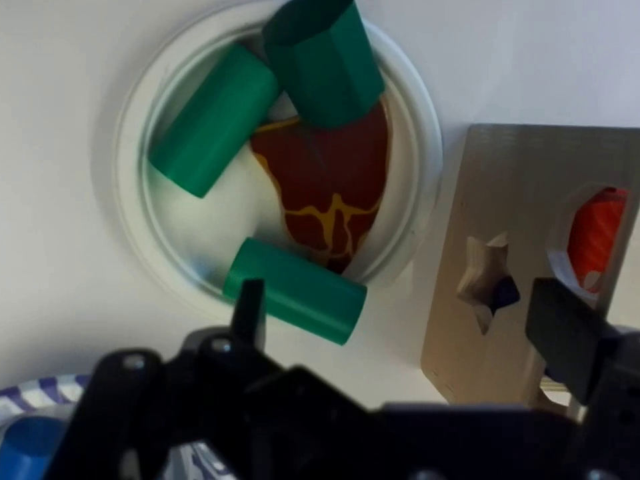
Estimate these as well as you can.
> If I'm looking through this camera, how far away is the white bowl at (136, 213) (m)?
About 0.205 m.
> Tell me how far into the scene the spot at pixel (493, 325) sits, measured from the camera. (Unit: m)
Maybe 0.201 m.
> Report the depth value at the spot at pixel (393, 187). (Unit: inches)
Its depth is about 9.3 in.
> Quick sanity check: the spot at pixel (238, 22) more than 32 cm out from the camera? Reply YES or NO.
NO
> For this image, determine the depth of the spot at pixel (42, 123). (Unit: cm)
Roughly 19.7 cm.
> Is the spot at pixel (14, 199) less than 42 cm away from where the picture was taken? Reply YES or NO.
YES
